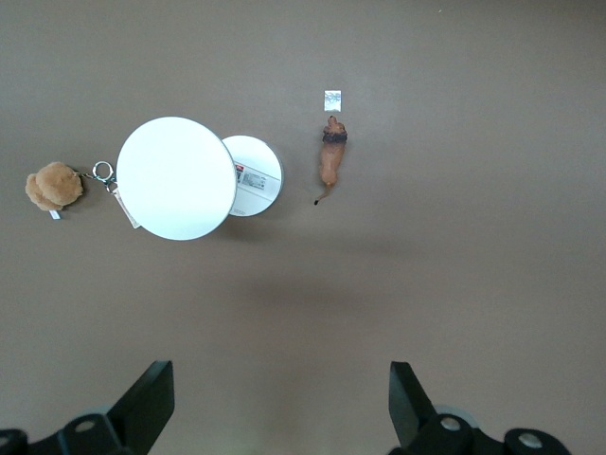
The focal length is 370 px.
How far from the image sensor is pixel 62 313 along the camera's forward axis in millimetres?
617

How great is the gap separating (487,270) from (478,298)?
0.156 feet

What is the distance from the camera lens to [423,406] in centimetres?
11.6

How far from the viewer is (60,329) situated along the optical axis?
2.044 feet

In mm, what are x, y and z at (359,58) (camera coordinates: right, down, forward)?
(77, -250, 526)

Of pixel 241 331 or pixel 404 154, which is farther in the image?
pixel 241 331

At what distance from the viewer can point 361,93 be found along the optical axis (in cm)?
53.6

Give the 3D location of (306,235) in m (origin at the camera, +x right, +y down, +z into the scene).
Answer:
(0.001, 0.006, 0.580)

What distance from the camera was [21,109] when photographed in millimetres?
552

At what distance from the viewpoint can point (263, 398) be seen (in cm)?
64.0

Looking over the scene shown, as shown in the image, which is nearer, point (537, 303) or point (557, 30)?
point (557, 30)

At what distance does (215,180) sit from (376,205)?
11.69 inches

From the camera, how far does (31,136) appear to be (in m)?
0.559

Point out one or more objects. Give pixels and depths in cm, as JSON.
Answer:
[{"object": "lion statue", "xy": [331, 160], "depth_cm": 50.5}]

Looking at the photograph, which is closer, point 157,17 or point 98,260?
point 157,17

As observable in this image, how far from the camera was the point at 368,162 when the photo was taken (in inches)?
21.88

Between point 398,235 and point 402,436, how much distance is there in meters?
0.467

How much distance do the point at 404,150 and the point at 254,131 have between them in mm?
228
